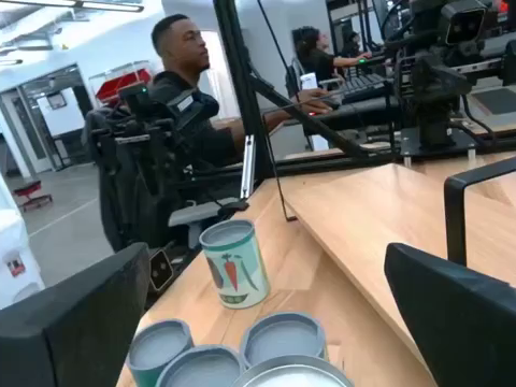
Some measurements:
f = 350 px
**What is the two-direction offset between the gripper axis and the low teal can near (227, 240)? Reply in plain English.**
You'd move 1.0 inches left and 5.1 inches down.

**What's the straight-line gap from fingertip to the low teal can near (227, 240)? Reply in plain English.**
11.2 inches from the fingertips.

